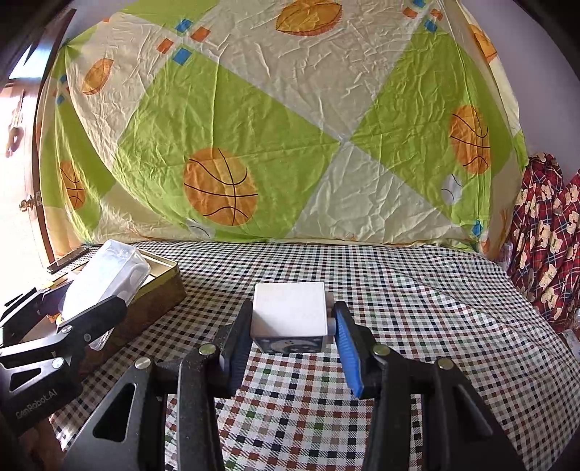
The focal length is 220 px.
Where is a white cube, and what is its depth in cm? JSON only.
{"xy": [290, 310], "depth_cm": 10.8}
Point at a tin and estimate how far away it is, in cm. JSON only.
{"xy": [163, 286], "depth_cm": 25.1}
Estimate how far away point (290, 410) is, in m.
0.15
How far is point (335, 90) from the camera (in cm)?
32.6
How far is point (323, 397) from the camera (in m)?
0.16
